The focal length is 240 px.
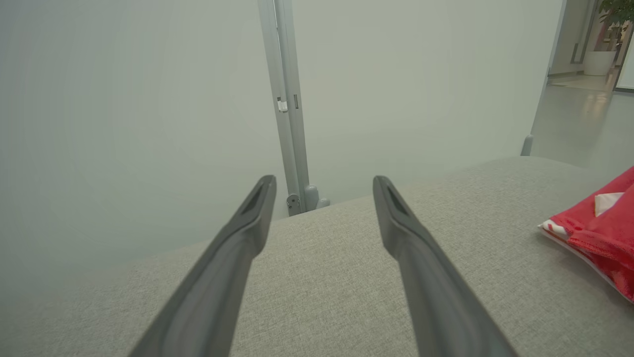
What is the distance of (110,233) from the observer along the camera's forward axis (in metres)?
0.542

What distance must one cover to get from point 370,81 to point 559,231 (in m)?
0.515

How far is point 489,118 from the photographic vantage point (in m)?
0.849

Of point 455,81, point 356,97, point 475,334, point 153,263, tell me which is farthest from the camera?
point 455,81

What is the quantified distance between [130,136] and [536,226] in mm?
707

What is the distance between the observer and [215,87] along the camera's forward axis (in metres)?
0.515

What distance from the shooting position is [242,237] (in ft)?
0.241

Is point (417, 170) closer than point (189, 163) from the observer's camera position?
No

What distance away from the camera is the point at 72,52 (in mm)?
408

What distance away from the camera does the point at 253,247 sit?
0.079 m

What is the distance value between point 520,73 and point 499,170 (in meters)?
0.620

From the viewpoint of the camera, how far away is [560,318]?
18.8 cm

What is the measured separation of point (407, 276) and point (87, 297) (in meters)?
0.353

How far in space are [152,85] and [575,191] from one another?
77.3cm

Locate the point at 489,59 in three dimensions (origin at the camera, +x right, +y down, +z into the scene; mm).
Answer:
(547, -356, 754)

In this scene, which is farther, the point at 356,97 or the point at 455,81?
the point at 455,81

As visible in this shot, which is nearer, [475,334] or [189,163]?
[475,334]

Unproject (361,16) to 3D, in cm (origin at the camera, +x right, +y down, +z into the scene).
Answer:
(10.6, -37.3, 57.6)

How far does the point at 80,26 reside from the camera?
399 millimetres

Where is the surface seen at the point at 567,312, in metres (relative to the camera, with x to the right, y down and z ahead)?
(0.213, 0.121, 0.192)

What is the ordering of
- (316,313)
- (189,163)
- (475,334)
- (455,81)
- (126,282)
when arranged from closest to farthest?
(475,334) < (316,313) < (126,282) < (189,163) < (455,81)

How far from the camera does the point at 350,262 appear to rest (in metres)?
0.264

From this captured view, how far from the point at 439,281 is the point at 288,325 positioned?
185mm
